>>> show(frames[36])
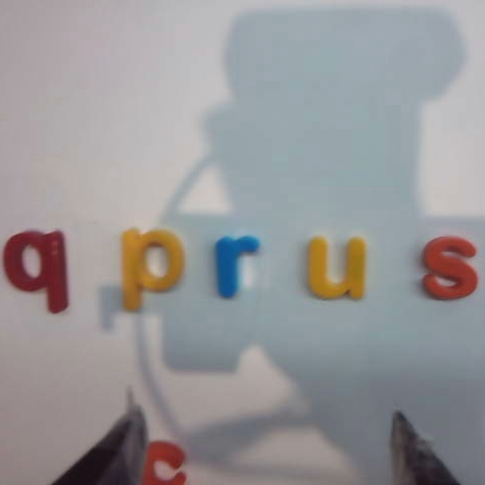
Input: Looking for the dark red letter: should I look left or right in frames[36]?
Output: right
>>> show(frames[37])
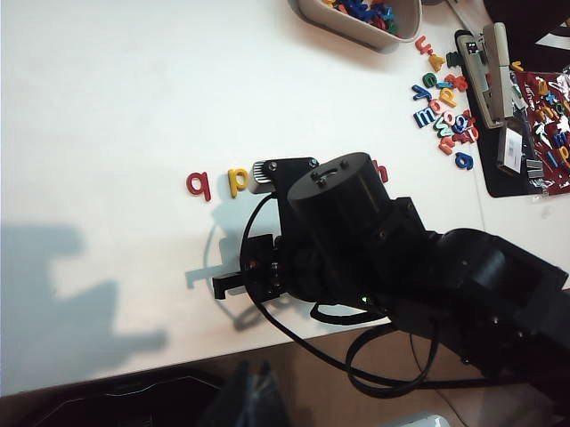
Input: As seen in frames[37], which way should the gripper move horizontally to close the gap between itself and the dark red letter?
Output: left
